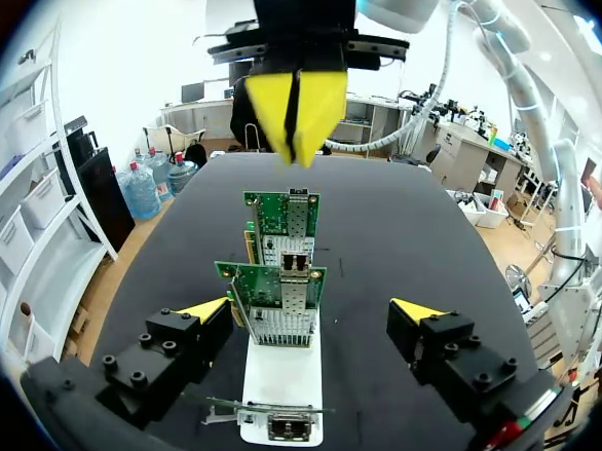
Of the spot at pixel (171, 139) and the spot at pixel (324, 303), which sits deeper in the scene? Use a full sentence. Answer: Of the spot at pixel (171, 139) and the spot at pixel (324, 303), the more remote from the camera is the spot at pixel (171, 139).
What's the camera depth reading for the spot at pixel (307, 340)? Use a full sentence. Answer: From the lens, the spot at pixel (307, 340) is about 183 millimeters away.
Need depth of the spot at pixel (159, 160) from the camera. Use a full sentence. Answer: The camera is separated from the spot at pixel (159, 160) by 1544 millimeters.
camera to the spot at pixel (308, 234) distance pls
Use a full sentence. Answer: The spot at pixel (308, 234) is at a depth of 201 millimeters.
